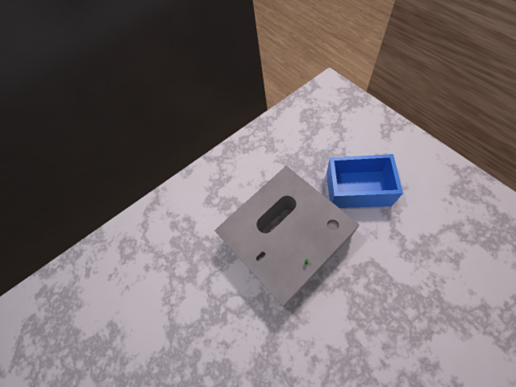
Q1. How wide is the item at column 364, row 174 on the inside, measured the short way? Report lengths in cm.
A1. 5

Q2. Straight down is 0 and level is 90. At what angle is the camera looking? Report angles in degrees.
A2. 26

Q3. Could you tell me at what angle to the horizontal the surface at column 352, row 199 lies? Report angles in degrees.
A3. 89

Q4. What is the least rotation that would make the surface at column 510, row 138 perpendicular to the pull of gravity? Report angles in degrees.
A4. 90

